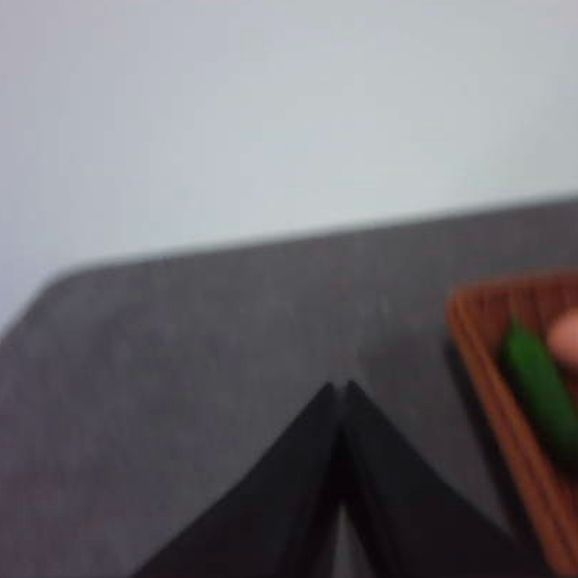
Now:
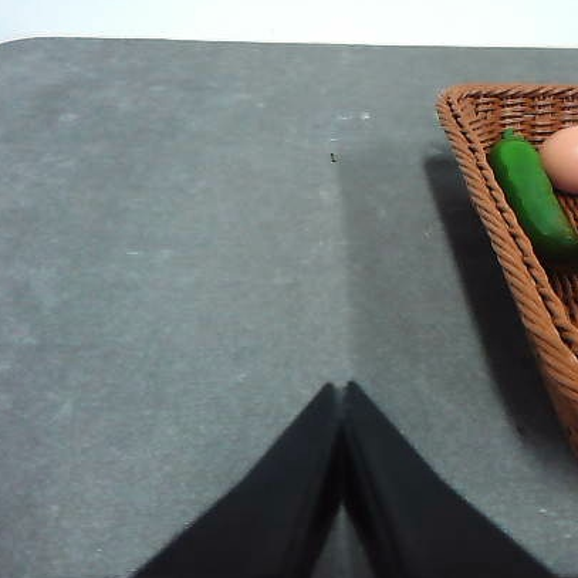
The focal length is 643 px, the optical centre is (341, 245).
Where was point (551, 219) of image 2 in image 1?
[563, 420]
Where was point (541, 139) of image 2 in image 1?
[546, 323]
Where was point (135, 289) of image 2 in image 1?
hidden
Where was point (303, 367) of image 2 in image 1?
out of view
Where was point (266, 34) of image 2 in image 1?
[286, 233]
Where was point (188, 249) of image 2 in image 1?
hidden
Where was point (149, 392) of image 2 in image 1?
out of view
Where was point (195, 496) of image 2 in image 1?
out of view
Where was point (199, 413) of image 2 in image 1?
out of view
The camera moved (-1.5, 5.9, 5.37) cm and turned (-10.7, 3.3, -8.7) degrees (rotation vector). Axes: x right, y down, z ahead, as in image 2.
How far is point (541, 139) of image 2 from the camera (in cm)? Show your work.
Match in image 1: (546, 323)
Lens distortion: small
With the camera's turn undone = (546, 323) rotated by (10.7, -3.3, 8.7) degrees = (500, 229)
Disparity in y = 229 - 139 = 90 px
Pixels from centre = 229 - 245 = -16 px
Depth = (focal length * move down - pixels from centre * move ahead) / disparity = (643 * 5.9 - (-16) * 5.37) / 90 = (3793.7 - (-85.92)) / 90 = 3879.62 / 90 = 43.1 cm
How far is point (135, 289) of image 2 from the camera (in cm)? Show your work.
Match in image 1: hidden, so can't triangulate
Depth by eye: about 34.4 cm
